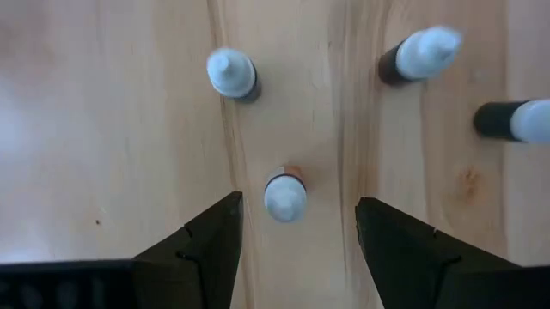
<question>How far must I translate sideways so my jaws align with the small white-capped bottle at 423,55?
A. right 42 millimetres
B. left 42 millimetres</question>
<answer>A. right 42 millimetres</answer>
